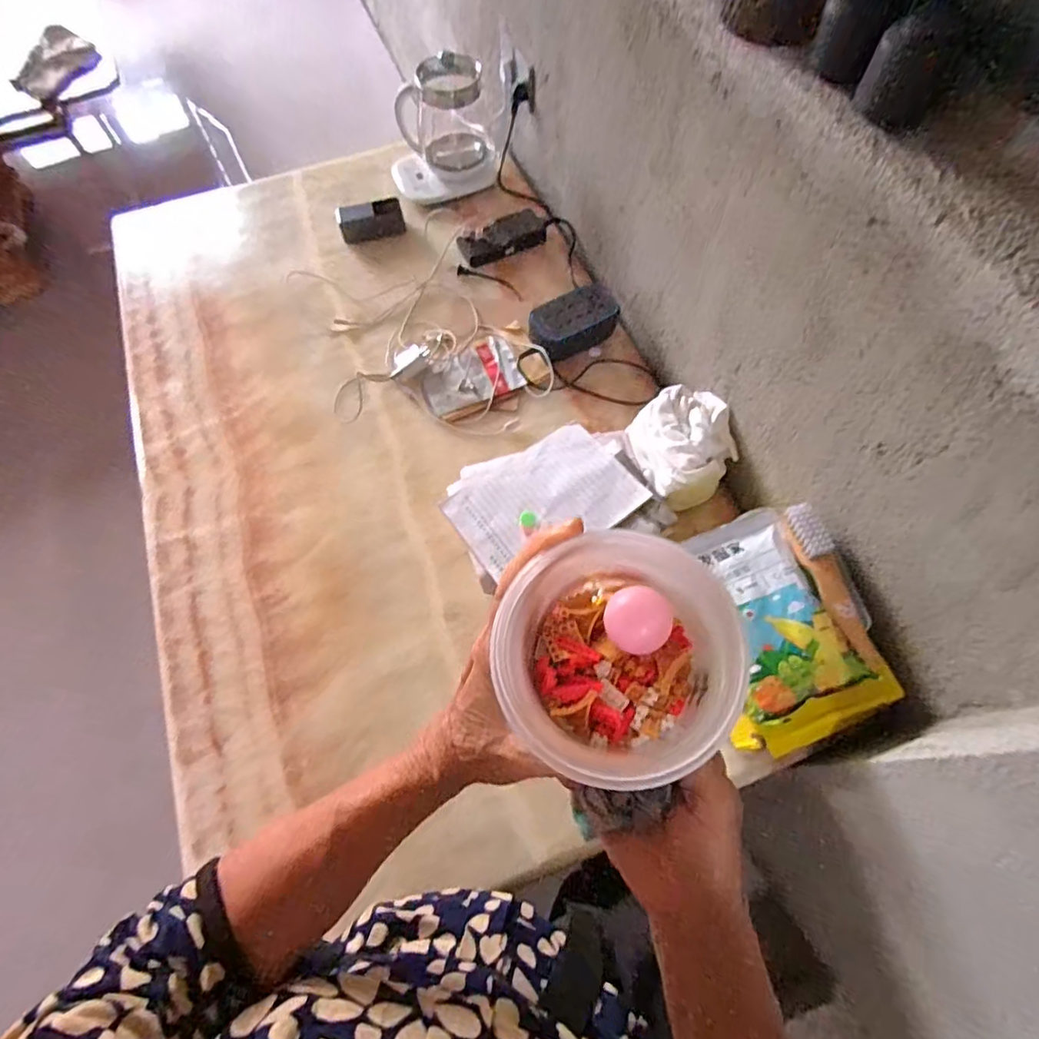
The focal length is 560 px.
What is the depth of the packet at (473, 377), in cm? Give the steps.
Opposite edges: (425, 402), (516, 356)
Actual size: about 17.7 cm
Size in pixels = sqrt((516 - 425)^2 + (402 - 356)^2) = 102 px
Depth = focal length * actual size / size in pixels = 560 * 17.7 / 102 = 97.2 cm
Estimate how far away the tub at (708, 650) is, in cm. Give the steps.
Opposite edges: (617, 530), (617, 792)
Actual size: about 11.4 cm
Size in pixels = 792 - 530 = 262 px
Depth = focal length * actual size / size in pixels = 560 * 11.4 / 262 = 24.4 cm
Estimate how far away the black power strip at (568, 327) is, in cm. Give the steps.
Opposite edges: (531, 342), (616, 301)
Actual size: about 16.3 cm
Size in pixels = sqrt((616 - 531)^2 + (342 - 301)^2) = 94 px
Depth = focal length * actual size / size in pixels = 560 * 16.3 / 94 = 97.1 cm
